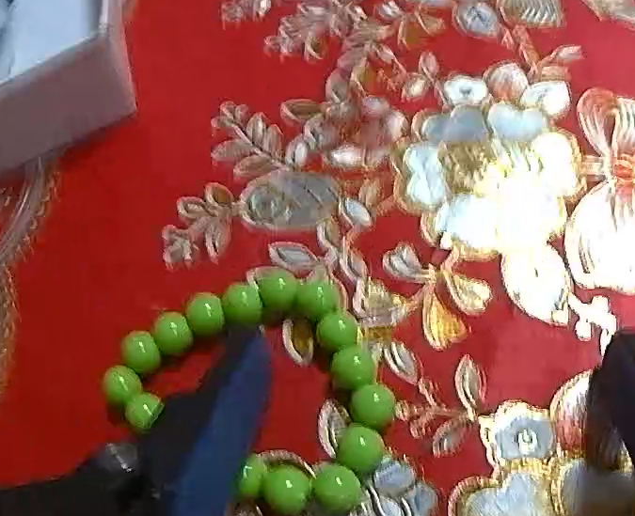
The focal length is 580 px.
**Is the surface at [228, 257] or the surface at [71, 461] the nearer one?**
the surface at [71, 461]

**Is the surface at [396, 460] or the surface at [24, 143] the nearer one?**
the surface at [396, 460]

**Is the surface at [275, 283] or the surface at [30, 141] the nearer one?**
the surface at [275, 283]

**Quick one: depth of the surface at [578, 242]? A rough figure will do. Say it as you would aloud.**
one hundred thirty-four millimetres

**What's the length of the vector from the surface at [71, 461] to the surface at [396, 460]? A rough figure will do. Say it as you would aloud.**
seventy-eight millimetres

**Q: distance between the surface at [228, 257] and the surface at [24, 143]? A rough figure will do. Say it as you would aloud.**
eighty-five millimetres

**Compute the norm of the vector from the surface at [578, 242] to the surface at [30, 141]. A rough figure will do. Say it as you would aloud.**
one hundred sixty-eight millimetres

